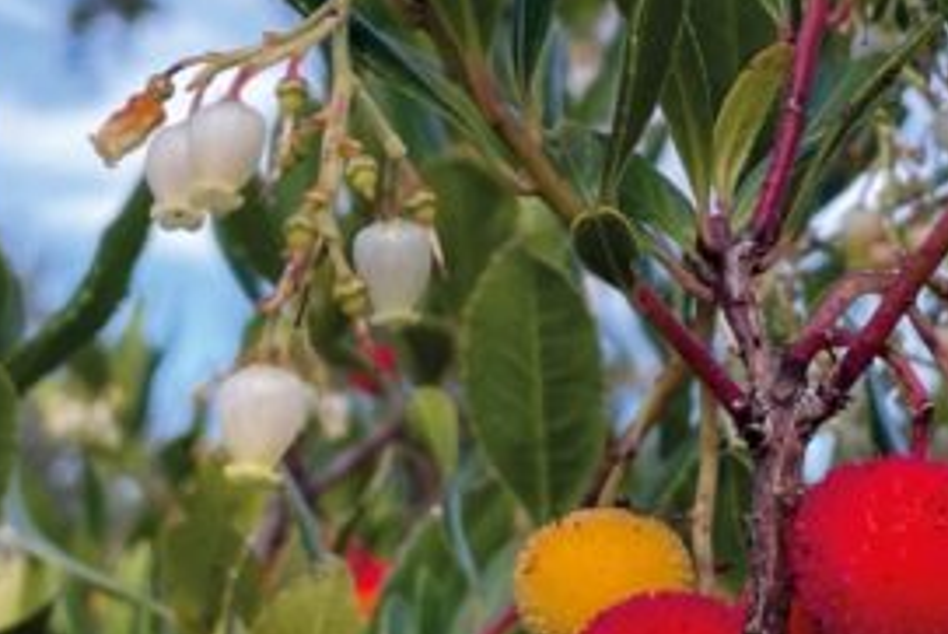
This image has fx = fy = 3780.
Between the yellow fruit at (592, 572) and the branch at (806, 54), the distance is 5.4 cm.
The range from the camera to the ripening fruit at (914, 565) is 33.4 cm.
